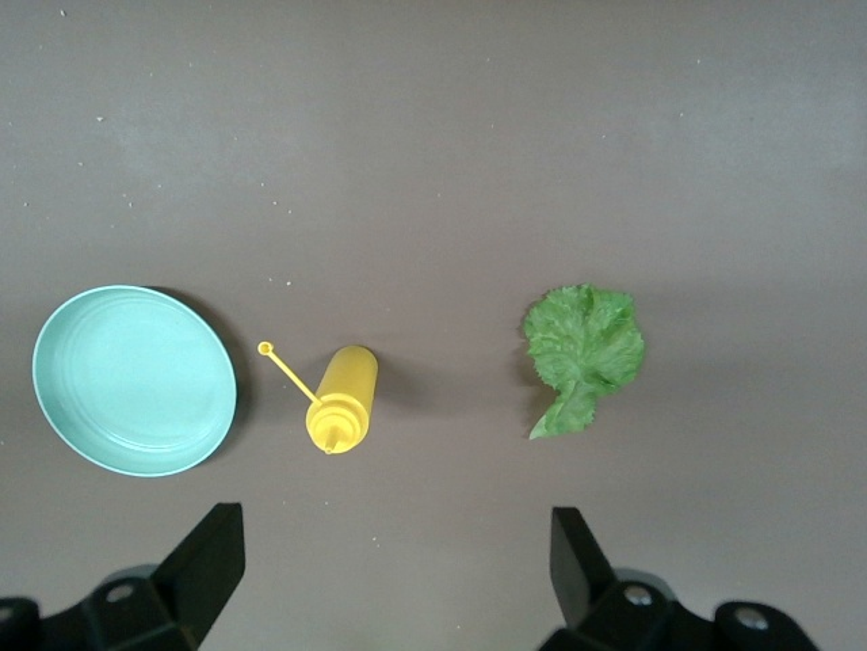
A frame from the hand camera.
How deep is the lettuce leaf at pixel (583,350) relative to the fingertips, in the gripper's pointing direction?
Around 13.8 in
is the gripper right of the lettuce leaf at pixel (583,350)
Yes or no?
No
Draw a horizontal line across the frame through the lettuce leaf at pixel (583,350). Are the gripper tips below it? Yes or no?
Yes
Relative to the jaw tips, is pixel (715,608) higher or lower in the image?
Lower
